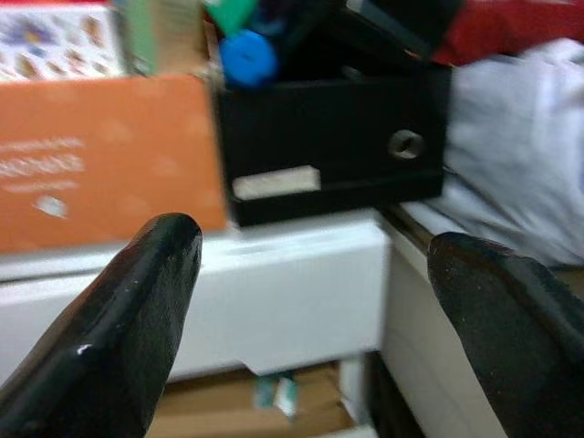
The black box is approximately 11.5 centimeters in width.
In the real world, the longest dimension of the black box is about 19.2 centimeters.
From the image, the width of the blue bottle cap is estimated at 4.0 centimeters.
The z-distance from the camera to the blue bottle cap is 26.6 centimeters.
The depth of the black box is 31.3 centimeters.
